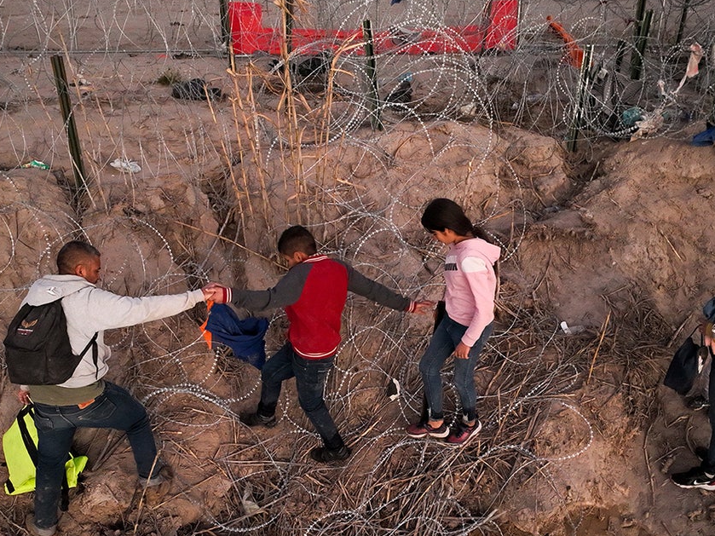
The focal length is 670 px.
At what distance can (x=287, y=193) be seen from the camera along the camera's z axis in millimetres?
4507

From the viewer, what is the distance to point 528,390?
12.6 feet

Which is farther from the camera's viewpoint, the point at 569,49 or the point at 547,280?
the point at 569,49

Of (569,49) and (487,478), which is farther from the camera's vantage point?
(569,49)

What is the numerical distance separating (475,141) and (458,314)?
2.48 meters

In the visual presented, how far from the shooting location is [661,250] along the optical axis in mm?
4538

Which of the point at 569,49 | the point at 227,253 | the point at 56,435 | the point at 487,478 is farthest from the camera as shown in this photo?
the point at 569,49

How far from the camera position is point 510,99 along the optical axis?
586cm

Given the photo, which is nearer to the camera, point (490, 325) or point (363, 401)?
point (490, 325)

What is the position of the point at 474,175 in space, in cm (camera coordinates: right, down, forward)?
(85, -67, 490)

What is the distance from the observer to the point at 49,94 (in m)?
5.66

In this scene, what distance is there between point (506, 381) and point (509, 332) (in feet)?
1.20

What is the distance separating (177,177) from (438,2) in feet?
11.6

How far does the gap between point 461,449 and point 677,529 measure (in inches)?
44.4

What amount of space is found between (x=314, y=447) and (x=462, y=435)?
77 cm

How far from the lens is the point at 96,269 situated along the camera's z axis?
108 inches

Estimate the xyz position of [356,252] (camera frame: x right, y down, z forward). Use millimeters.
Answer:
(-7, -98, 4289)

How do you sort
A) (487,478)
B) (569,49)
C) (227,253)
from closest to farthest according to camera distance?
(487,478) → (227,253) → (569,49)

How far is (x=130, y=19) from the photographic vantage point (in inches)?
324

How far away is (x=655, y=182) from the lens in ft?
15.8

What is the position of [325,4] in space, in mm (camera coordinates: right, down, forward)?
(-250, -2017, 5140)

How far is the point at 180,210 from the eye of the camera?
14.4 ft

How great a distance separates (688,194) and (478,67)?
1733 mm
